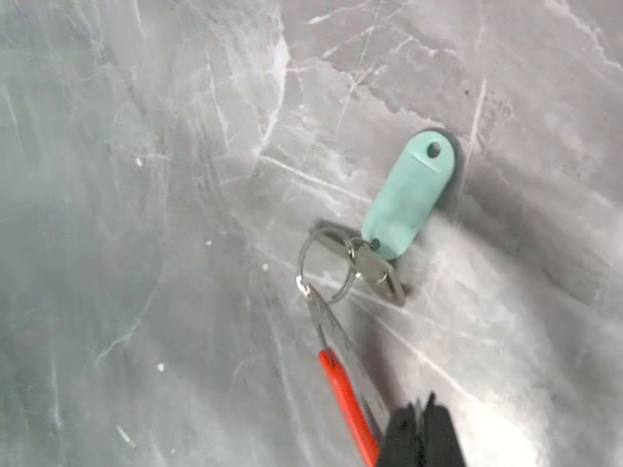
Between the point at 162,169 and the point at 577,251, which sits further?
the point at 162,169

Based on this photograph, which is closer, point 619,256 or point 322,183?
point 619,256

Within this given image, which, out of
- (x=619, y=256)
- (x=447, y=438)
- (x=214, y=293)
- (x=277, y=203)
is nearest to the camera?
(x=447, y=438)

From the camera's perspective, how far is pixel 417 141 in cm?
17.3

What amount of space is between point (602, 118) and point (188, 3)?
21.3 centimetres

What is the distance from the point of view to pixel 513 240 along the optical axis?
155mm

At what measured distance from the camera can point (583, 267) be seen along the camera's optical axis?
14.1 centimetres

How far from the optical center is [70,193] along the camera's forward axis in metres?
0.342

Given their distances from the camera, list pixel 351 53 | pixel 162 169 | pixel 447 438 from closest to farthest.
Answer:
1. pixel 447 438
2. pixel 351 53
3. pixel 162 169

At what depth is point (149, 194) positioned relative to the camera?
0.287 m

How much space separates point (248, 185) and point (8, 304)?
0.250 m

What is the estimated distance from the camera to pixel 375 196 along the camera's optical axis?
19.1cm

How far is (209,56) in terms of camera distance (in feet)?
0.816

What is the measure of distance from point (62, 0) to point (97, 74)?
0.211ft

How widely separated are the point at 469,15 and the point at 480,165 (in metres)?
0.051

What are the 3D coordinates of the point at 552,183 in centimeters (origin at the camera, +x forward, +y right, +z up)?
(14.4, 7.9, 1.5)

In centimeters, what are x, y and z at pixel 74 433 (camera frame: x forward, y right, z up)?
(35.2, -13.7, -11.0)

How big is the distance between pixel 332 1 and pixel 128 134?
15.4cm

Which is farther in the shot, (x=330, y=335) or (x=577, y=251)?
(x=330, y=335)

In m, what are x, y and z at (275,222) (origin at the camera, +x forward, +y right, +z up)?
(0.227, -0.014, 0.006)

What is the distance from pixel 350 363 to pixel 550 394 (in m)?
0.080

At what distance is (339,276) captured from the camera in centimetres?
20.6

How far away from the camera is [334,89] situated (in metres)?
0.199
